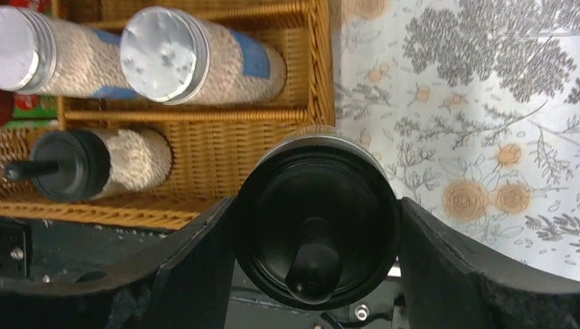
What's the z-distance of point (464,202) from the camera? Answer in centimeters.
Maybe 34 cm.
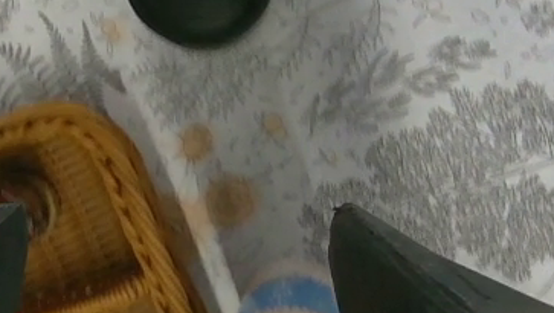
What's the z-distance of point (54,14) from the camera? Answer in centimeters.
Maybe 37 cm.
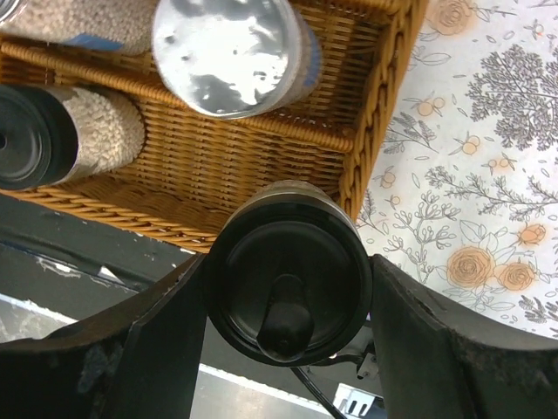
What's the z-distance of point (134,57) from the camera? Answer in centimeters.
Maybe 31 cm.
